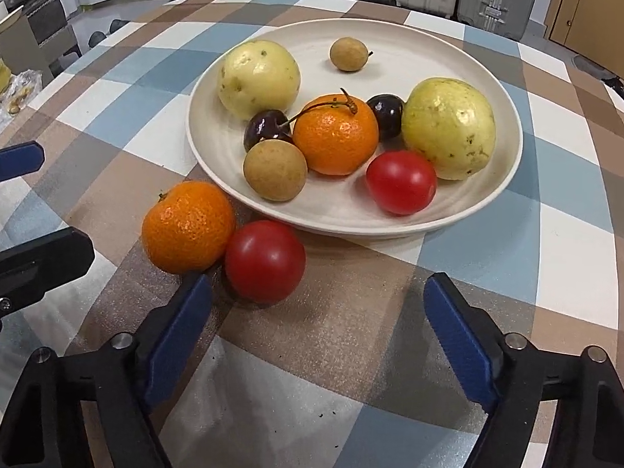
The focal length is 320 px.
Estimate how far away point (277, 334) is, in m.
0.132
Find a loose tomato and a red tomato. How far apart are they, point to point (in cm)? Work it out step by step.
Loose tomato: at (265, 260), depth ≈ 12.4 cm
Red tomato: at (402, 180), depth ≈ 14.3 cm
Gap in the image plane ≈ 6.9 cm
Depth gap = 14.3 − 12.4 = 1.9 cm
Straight-line distance = √(gap in the image plane² + depth gap²) = √(6.9² + 1.9²) = 7.2 cm
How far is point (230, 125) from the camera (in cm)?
20.4
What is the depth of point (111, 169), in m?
0.197
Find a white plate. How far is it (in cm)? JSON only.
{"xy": [439, 59], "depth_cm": 23.6}
